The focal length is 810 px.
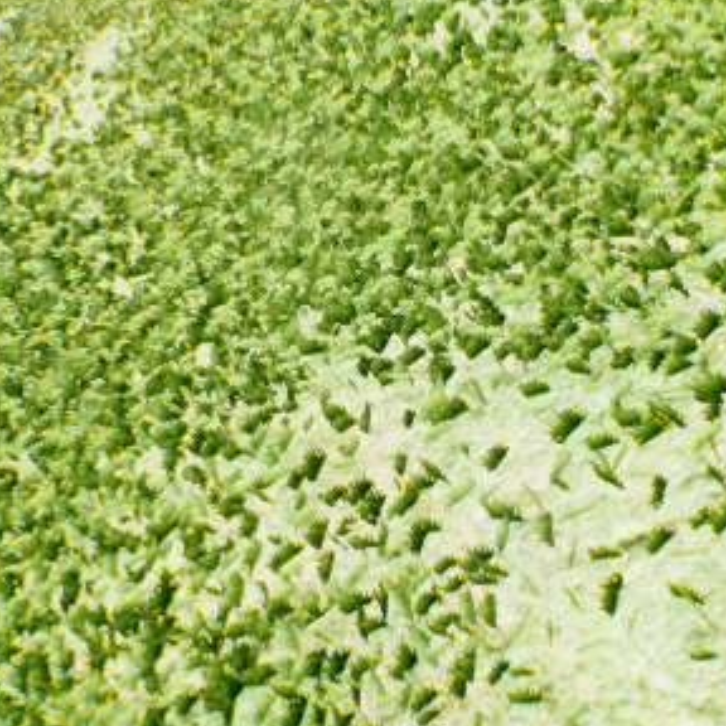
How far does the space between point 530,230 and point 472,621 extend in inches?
57.1

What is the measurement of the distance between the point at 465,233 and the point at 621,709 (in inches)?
72.4

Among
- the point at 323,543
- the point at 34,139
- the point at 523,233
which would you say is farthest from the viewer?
the point at 34,139

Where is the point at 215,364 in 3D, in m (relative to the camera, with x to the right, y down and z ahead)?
(-0.65, -0.01, 3.63)

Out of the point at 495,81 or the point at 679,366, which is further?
the point at 495,81

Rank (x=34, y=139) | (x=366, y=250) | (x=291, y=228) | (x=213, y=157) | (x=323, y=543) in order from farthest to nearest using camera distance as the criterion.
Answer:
(x=34, y=139) > (x=213, y=157) > (x=291, y=228) > (x=366, y=250) > (x=323, y=543)

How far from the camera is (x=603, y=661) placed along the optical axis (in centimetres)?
199

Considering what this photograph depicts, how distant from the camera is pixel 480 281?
2941 mm

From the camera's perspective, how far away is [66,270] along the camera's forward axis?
5.09 meters

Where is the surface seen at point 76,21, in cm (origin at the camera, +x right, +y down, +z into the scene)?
(-338, -407, 939)

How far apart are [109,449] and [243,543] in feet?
3.38

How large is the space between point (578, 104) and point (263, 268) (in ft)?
5.20

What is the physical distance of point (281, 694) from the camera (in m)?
2.44

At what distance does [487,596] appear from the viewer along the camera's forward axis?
2219 mm

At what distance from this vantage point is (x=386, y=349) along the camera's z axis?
3077 mm

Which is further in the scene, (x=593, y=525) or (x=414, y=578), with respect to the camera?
(x=414, y=578)

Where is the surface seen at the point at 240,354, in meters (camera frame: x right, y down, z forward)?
(-0.50, -0.05, 3.38)

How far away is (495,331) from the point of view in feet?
8.98

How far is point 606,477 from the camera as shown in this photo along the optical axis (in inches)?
87.8

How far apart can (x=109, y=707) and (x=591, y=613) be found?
1.64 metres

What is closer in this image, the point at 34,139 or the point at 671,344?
the point at 671,344

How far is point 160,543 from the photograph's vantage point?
3.16 meters

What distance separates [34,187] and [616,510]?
5717mm
